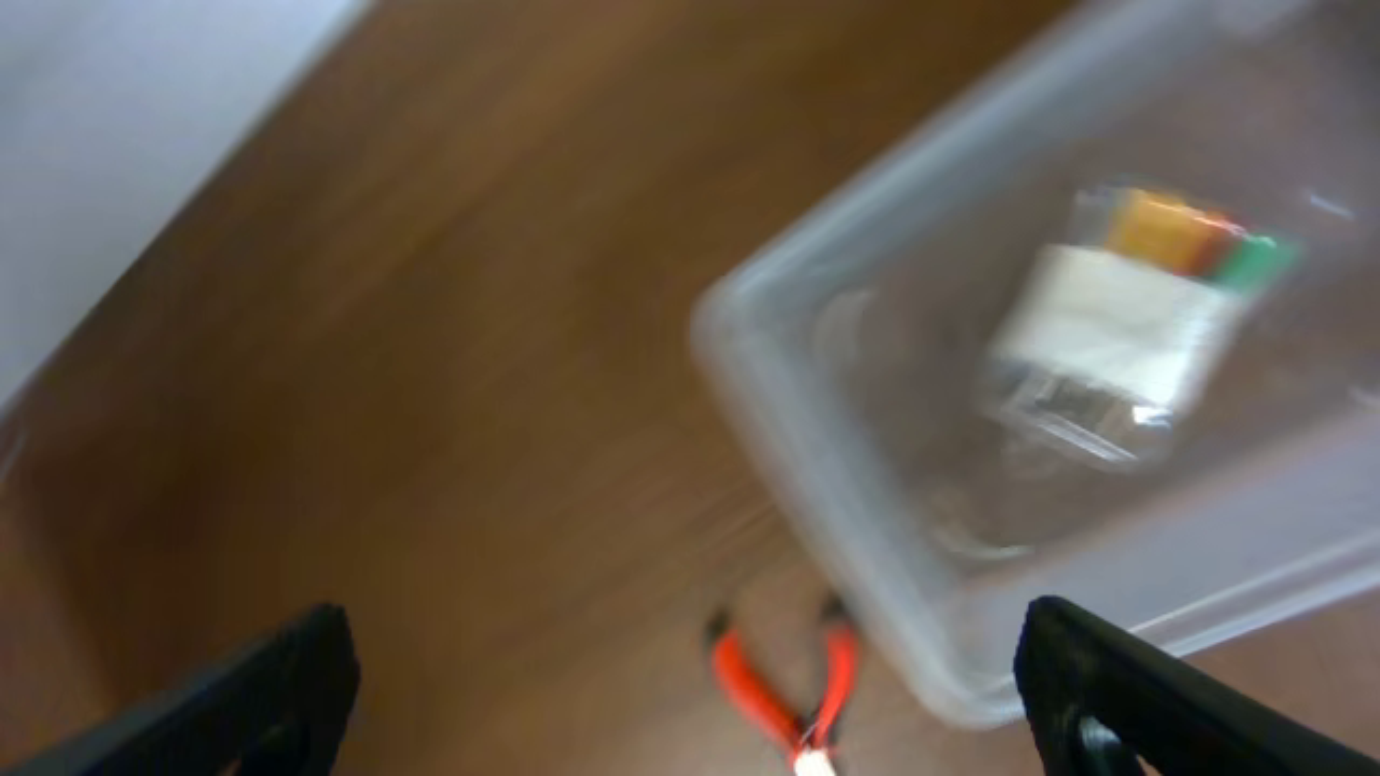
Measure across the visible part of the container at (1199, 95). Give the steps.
True span ≈ 26.8 cm
Opposite edges: (999, 70), (1209, 643)
Span in pixels = √((1209 − 999)² + (643 − 70)²) = 610 px
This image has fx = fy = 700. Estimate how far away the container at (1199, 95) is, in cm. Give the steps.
Distance = focal length × true span ÷ span in pixels = 700 × 26.8 ÷ 610 = 30.8 cm
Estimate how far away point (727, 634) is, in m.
0.379
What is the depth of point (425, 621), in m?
0.452
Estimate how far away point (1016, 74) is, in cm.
30.8
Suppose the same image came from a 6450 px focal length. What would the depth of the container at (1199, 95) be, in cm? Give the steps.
Distance = focal length × true span ÷ span in pixels = 6450 × 26.8 ÷ 610 = 283.4 cm
